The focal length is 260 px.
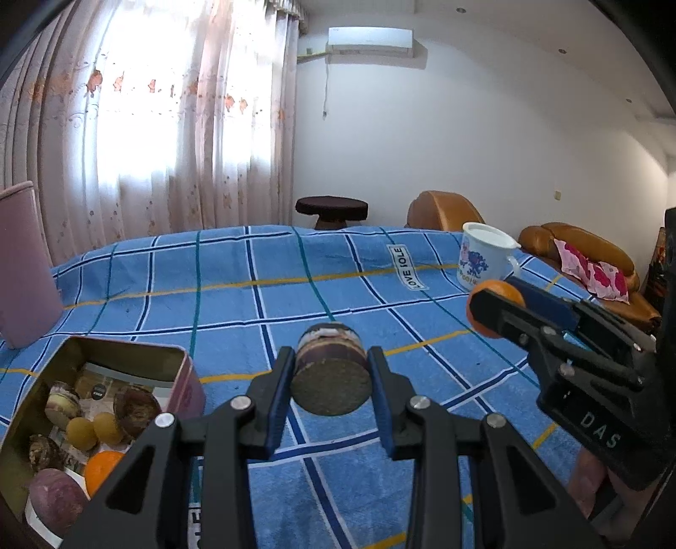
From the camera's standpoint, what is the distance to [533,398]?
0.172 m

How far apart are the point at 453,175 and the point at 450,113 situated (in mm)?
627

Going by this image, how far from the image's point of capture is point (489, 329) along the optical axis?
11.6 centimetres

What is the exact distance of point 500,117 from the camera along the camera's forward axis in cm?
168.7

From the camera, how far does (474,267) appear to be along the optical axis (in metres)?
0.363

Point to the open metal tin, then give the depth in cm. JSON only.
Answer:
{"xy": [127, 353], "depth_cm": 16.1}

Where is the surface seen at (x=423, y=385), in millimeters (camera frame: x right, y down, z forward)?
(81, 84, 205)

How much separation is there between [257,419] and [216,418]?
0.043ft

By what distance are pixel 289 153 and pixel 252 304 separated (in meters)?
2.237

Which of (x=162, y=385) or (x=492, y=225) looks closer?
(x=162, y=385)

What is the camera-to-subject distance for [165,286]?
1.001ft

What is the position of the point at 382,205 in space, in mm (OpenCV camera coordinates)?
(496, -803, 2372)

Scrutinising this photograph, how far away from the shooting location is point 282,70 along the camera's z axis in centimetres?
161.3

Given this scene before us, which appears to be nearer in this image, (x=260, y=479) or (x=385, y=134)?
(x=260, y=479)

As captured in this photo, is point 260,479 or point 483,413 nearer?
point 260,479

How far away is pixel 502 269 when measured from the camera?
0.341m

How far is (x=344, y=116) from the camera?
2.063 m

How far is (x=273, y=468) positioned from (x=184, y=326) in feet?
0.624
